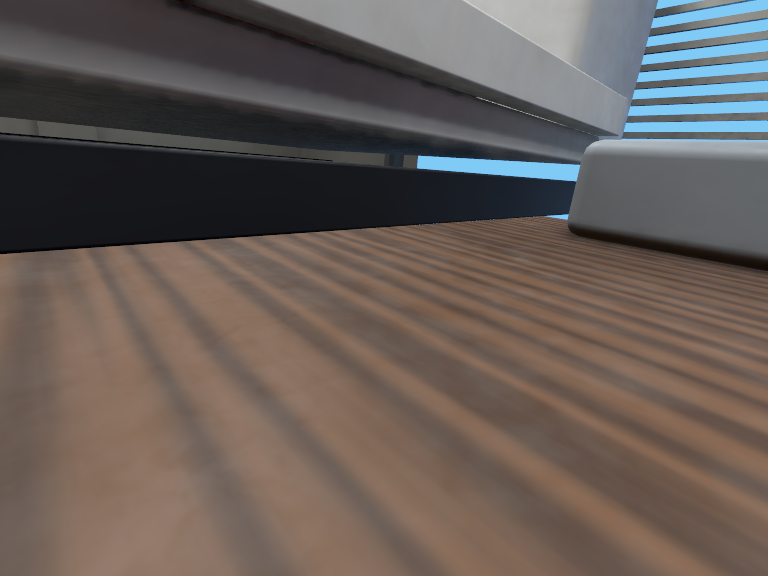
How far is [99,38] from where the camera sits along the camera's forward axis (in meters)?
0.643

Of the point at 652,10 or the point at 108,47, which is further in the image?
the point at 652,10

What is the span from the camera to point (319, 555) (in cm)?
10.4

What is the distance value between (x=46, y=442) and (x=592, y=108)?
225.7cm

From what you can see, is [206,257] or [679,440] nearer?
[679,440]

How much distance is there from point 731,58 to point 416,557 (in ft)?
13.212

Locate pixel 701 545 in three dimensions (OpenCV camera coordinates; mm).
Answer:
(100, 81, 116)

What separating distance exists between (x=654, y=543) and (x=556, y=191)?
2.261 m

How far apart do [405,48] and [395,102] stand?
6.59 inches

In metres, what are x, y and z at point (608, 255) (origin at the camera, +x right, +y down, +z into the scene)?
(0.345, -0.050, 0.571)

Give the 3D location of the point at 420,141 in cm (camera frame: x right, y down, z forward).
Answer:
(14.2, -57.1, 144.6)

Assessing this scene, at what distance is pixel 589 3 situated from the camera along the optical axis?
2239 millimetres

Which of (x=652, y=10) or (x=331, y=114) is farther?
(x=652, y=10)

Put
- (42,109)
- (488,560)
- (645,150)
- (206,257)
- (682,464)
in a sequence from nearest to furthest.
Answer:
1. (488,560)
2. (682,464)
3. (206,257)
4. (645,150)
5. (42,109)

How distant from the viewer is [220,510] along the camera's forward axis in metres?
0.115

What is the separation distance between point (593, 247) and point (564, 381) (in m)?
0.511

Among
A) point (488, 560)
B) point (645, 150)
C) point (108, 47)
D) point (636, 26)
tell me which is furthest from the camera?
point (636, 26)

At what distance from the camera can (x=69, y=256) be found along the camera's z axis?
13.65 inches

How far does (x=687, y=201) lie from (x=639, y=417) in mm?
574

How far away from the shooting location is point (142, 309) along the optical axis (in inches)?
9.80

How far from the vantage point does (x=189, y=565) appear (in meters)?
0.099

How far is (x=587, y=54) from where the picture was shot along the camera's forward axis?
2367 mm

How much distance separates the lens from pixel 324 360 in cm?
20.5
